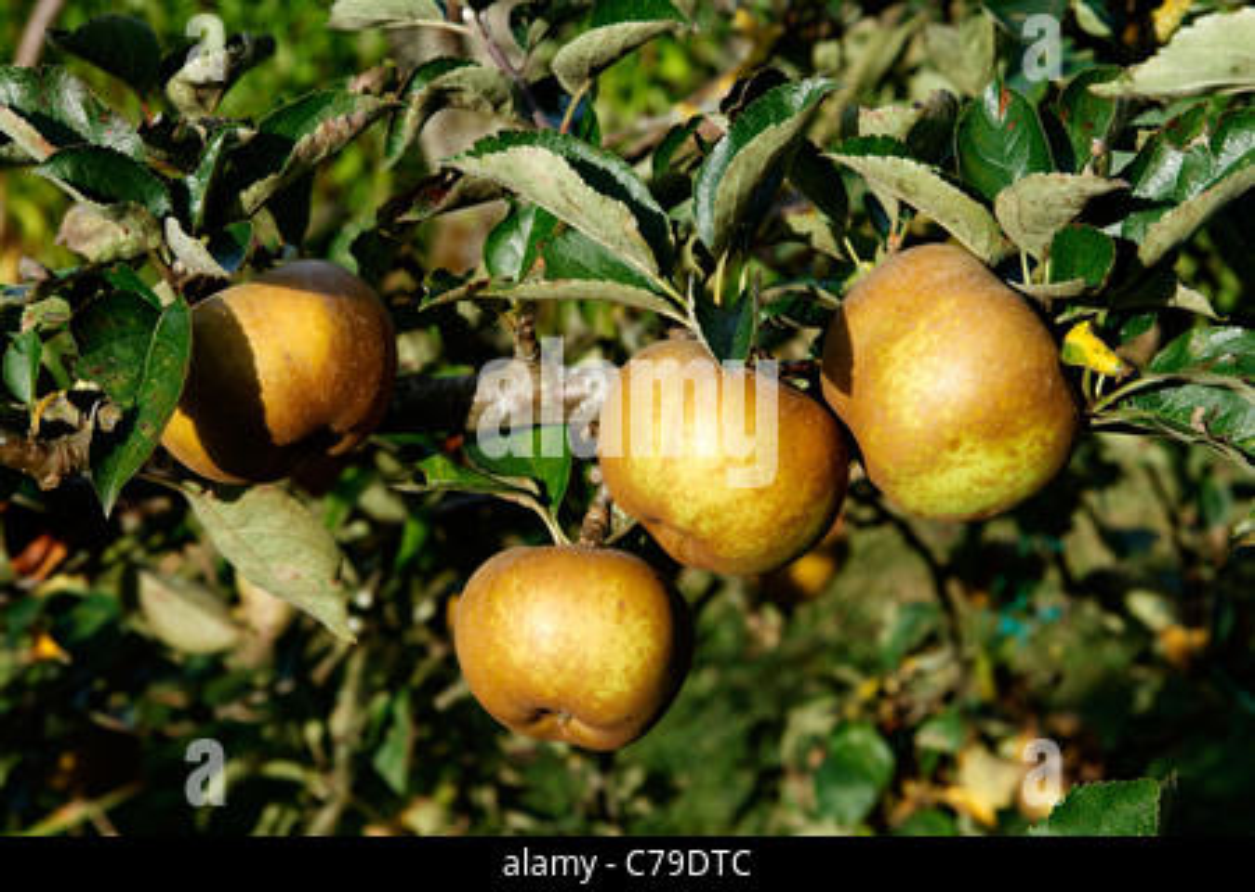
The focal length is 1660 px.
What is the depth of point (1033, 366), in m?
0.444
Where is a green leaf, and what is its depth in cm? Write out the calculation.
Pixel: (578, 190)
Opposite edges: (481, 140), (673, 249)
Size in pixels = √((673 - 481)² + (249 - 140)²) = 221 px
Actual size ≈ 5.9 cm
Distance = focal length · actual size / size in pixels = 1660 · 5.9 / 221 = 44.3 cm
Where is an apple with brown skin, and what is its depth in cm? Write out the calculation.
Pixel: (949, 386)
Opposite edges: (877, 266), (1019, 503)
Size in pixels = √((1019 - 877)² + (503 - 266)²) = 276 px
Actual size ≈ 7.5 cm
Distance = focal length · actual size / size in pixels = 1660 · 7.5 / 276 = 45.1 cm
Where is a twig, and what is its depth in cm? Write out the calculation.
Pixel: (495, 400)
Opposite edges: (389, 411), (606, 386)
Size in pixels = √((606 - 389)² + (411 - 386)²) = 218 px
Actual size ≈ 7.1 cm
Distance = focal length · actual size / size in pixels = 1660 · 7.1 / 218 = 54.1 cm
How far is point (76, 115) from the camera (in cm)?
47.7
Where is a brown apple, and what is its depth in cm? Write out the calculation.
Pixel: (573, 642)
Opposite edges: (455, 617), (687, 670)
Size in pixels = √((687 - 455)² + (670 - 617)²) = 238 px
Actual size ≈ 6.9 cm
Distance = focal length · actual size / size in pixels = 1660 · 6.9 / 238 = 48.1 cm
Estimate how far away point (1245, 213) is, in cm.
46.3
